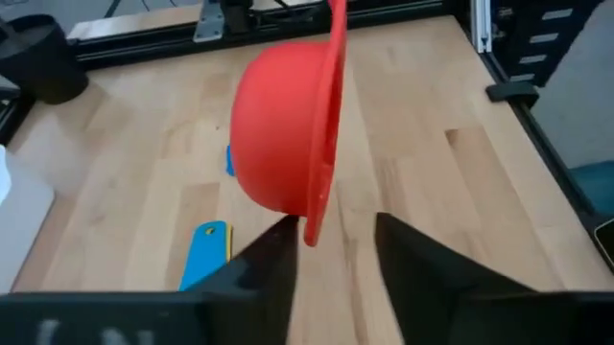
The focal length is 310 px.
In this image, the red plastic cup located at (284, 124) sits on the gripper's left.
